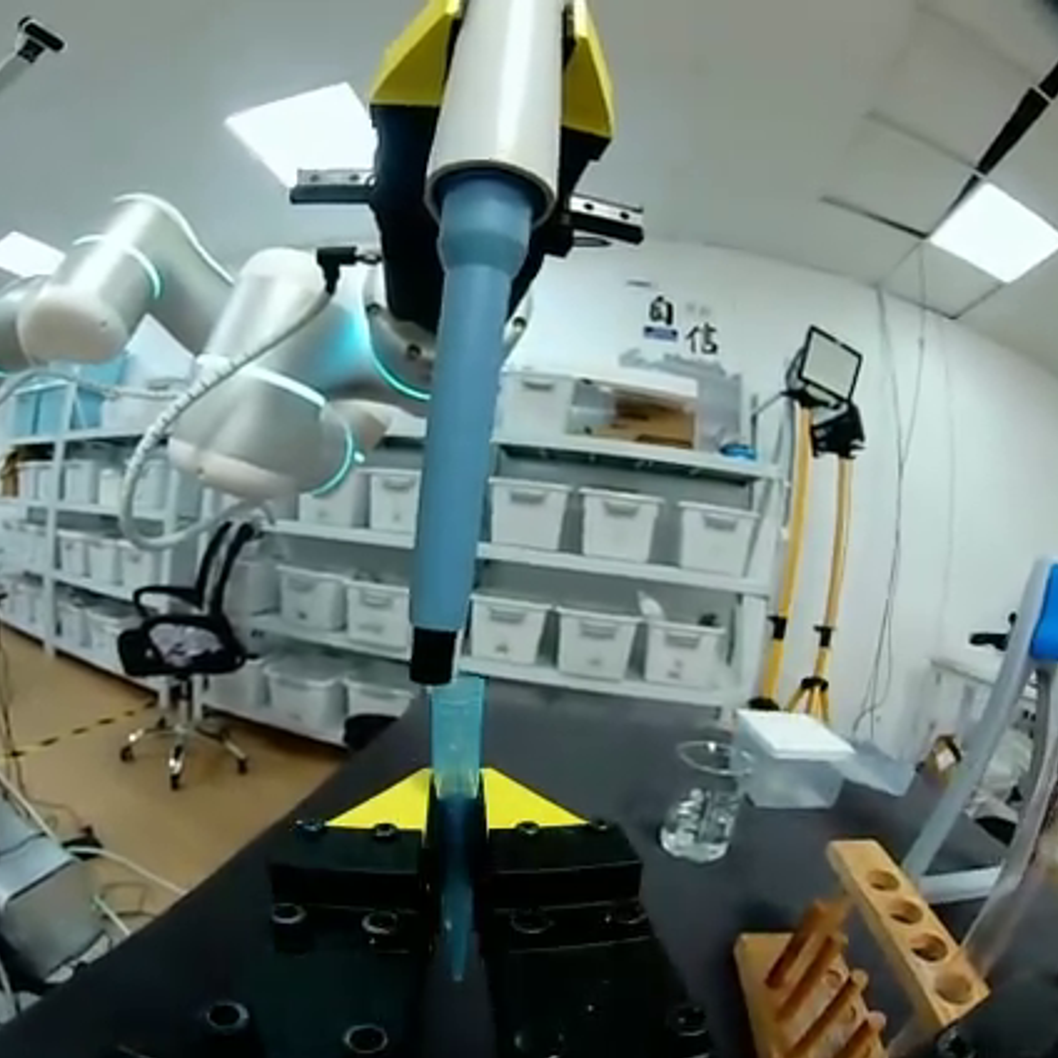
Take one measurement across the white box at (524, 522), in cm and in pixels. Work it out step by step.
Actual size ≈ 21.9 cm
Endpoints: (522, 545), (530, 483)
Size in pixels = √((530 − 522)² + (545 − 483)²) = 63 px
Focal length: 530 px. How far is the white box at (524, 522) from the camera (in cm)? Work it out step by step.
Distance from the camera = focal length × actual size / size in pixels = 530 × 21.9 / 63 = 184.2 cm
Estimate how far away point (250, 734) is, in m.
2.164
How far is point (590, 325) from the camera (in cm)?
222.6
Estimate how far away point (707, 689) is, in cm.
174.7
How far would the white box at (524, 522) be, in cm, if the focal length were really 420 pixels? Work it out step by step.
Distance from the camera = focal length × actual size / size in pixels = 420 × 21.9 / 63 = 146.0 cm
